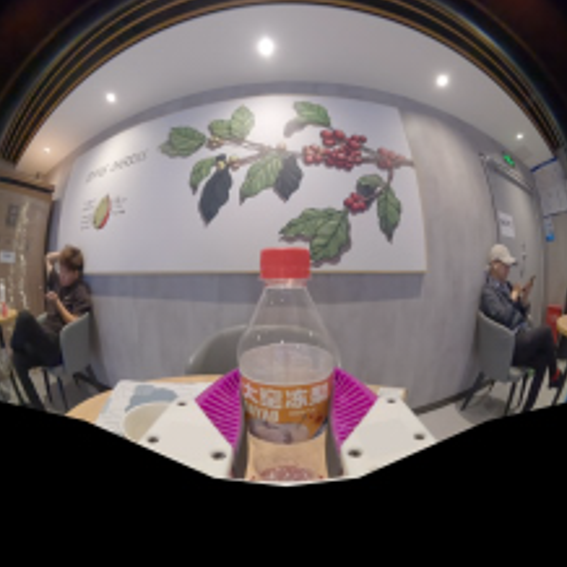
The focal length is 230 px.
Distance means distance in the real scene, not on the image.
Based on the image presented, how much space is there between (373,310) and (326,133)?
109.8cm

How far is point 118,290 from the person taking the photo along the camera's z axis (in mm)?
1282

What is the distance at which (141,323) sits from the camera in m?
1.280

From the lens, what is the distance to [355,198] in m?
1.161

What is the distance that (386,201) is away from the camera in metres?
1.154

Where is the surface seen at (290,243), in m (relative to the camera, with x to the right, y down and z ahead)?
(0.034, -0.212, 1.185)

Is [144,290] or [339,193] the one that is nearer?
[339,193]

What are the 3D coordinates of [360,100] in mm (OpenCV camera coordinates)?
(544, -1306, 1145)

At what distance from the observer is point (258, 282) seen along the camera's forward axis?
1234 mm

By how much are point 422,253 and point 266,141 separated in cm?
114.4

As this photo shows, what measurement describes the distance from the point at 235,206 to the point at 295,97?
910mm

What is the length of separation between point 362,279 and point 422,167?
2.965 ft

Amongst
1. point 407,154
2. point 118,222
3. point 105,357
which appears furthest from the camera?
point 105,357

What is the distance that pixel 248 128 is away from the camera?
1174mm

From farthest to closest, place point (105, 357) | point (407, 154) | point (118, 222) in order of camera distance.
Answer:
1. point (105, 357)
2. point (118, 222)
3. point (407, 154)

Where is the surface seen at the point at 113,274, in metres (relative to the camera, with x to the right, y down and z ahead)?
(-1.187, -0.058, 1.251)

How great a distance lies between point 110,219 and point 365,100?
6.702 feet

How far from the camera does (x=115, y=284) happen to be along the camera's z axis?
1.281m

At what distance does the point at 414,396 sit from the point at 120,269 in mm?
2173

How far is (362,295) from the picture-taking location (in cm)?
121.1

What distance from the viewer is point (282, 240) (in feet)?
3.892

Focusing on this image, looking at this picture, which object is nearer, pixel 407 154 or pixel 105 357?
pixel 407 154

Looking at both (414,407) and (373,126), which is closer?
(373,126)
